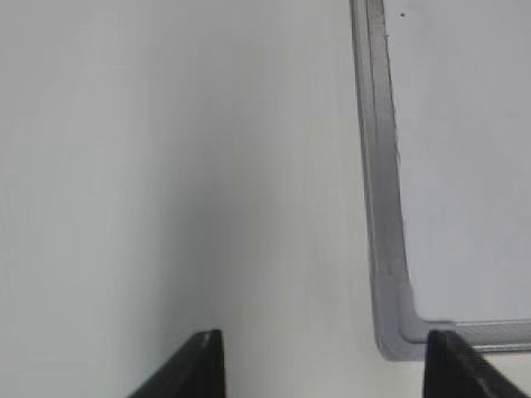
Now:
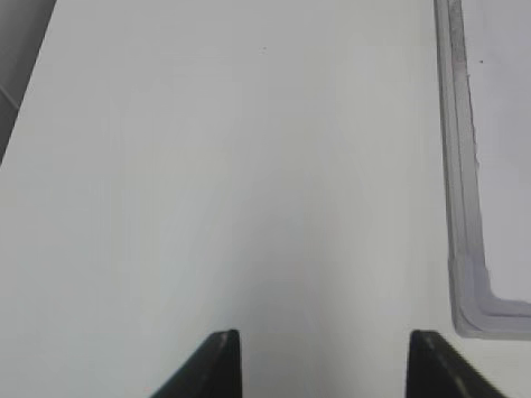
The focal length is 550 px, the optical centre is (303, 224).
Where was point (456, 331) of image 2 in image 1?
[379, 361]
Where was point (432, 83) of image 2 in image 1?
[345, 48]
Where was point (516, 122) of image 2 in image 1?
[443, 99]
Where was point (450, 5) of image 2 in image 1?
out of view
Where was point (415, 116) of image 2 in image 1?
[326, 94]
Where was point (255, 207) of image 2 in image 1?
[144, 224]
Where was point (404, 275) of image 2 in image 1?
[321, 298]
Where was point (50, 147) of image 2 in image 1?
out of view
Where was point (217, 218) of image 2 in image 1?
[99, 240]
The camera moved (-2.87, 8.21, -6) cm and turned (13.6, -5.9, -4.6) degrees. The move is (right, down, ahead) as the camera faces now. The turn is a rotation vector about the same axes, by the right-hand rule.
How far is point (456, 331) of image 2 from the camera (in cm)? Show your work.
Match in image 1: (379, 361)
Lens distortion: small
Corrected for the turn = (379, 361) rotated by (-13.6, 5.9, 4.6) degrees = (430, 525)
Shift in y = 525 - 331 = 194 px
Pixels from centre = 525 - 224 = 301 px
Depth = (focal length * move down - pixels from centre * move ahead) / shift = (550 * 8.21 - 301 * (-6)) / 194 = (4515.5 - (-1806)) / 194 = 6321.5 / 194 = 32.6 cm
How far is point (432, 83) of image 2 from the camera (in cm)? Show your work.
Match in image 1: (345, 48)
Lens distortion: small
Corrected for the turn = (345, 48) rotated by (-13.6, 5.9, 4.6) degrees = (408, 189)
Shift in y = 189 - 83 = 106 px
Pixels from centre = 189 - 224 = -35 px
Depth = (focal length * move down - pixels from centre * move ahead) / shift = (550 * 8.21 - (-35) * (-6)) / 106 = (4515.5 - 210) / 106 = 4305.5 / 106 = 40.6 cm
